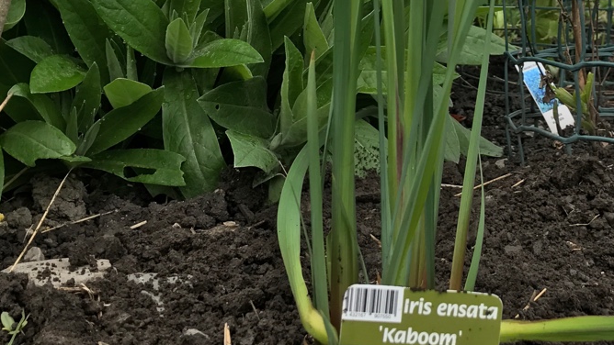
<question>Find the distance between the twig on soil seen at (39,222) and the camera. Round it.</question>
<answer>About 89 cm.</answer>
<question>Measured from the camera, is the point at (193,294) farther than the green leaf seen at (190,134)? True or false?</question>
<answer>False.</answer>
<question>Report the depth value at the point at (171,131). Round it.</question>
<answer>Close to 98 cm.</answer>
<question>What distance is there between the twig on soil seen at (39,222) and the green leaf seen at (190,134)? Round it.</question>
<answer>They're about 14 cm apart.</answer>
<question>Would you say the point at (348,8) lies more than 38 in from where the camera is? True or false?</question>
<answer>False.</answer>
